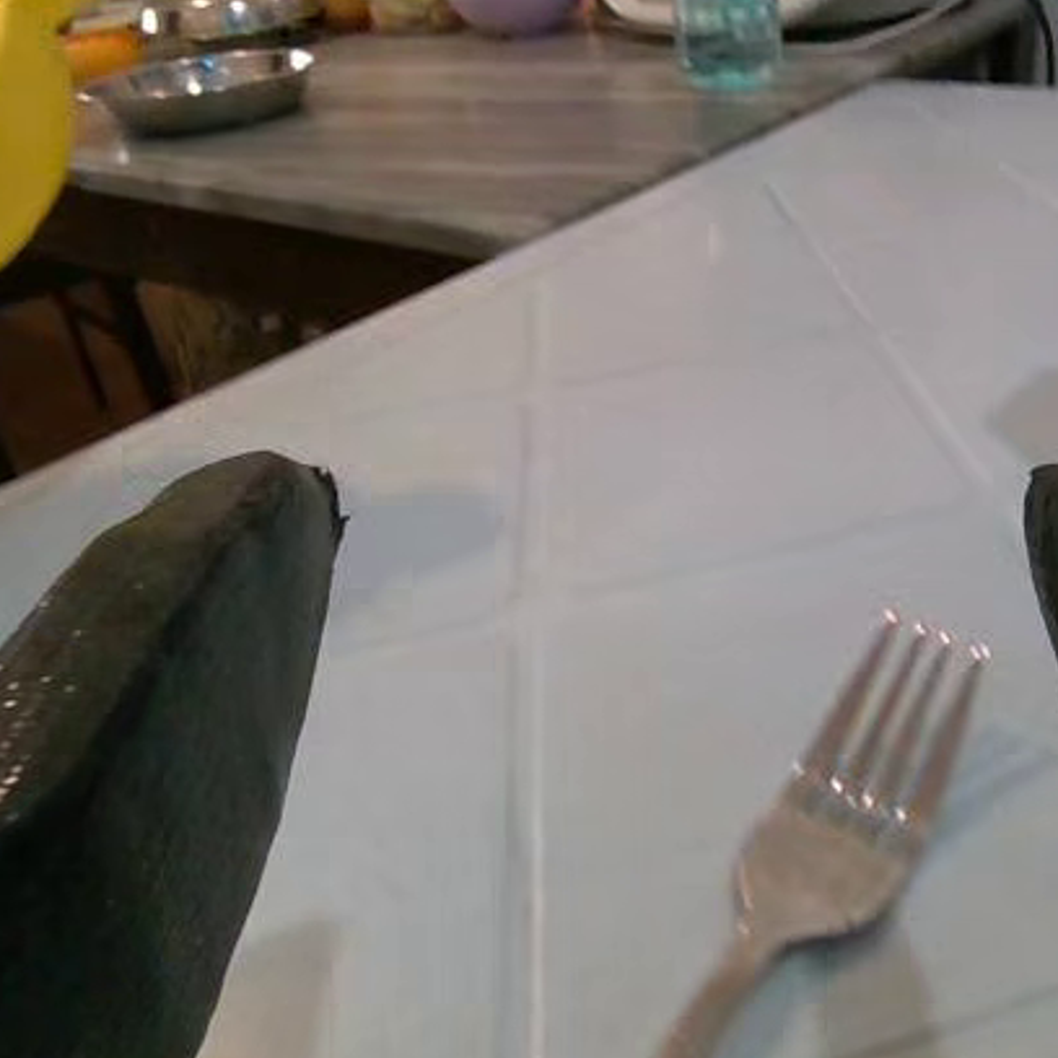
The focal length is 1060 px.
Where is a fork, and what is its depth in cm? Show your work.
Location: (831, 854)
Edges: (755, 831), (886, 910)
Size in pixels = √((886 - 755)² + (910 - 831)²) = 153 px
Physical size ≈ 2.3 cm
Distance = focal length · physical size / size in pixels = 1060 · 2.3 / 153 = 15.9 cm
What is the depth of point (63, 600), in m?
0.068
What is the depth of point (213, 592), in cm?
7.2
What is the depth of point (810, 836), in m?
0.163
